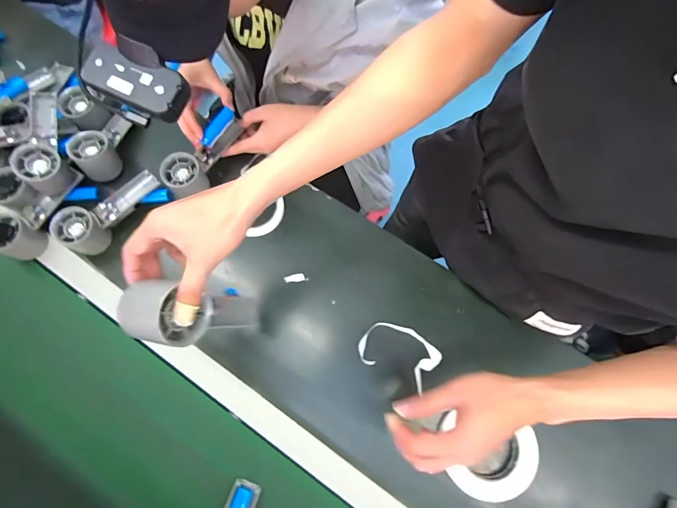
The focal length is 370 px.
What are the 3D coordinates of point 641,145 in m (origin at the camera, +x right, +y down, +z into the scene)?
(0.183, -0.066, 0.221)

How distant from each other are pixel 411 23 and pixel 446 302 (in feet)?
1.224

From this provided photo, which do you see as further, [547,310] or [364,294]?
[364,294]

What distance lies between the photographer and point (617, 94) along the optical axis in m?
0.214

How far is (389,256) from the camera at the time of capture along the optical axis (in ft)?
1.830

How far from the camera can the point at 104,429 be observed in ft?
1.833

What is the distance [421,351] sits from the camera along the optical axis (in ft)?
1.686

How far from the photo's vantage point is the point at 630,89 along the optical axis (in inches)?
8.15

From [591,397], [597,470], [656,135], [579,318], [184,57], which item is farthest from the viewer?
[597,470]

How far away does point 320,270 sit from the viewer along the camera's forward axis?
1.821 ft

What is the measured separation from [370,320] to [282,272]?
149mm

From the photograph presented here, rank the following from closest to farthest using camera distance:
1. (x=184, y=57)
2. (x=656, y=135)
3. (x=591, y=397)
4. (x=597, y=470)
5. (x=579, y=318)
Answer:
(x=656, y=135) → (x=591, y=397) → (x=184, y=57) → (x=579, y=318) → (x=597, y=470)

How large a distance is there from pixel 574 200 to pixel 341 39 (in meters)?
0.344

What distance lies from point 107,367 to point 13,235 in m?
0.244

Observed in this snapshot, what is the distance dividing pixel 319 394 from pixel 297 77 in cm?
46.7

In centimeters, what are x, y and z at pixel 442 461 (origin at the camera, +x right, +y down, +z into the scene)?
(9.4, 18.8, 33.1)

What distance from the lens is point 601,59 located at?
0.208 m

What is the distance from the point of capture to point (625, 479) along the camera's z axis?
495 mm

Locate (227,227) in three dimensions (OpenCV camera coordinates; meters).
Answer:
(-0.093, -0.022, 0.305)

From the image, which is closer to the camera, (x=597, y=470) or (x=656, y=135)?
(x=656, y=135)

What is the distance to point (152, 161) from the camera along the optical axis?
61.9 centimetres

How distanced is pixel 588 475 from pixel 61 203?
2.818 feet

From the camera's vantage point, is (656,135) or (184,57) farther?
(184,57)
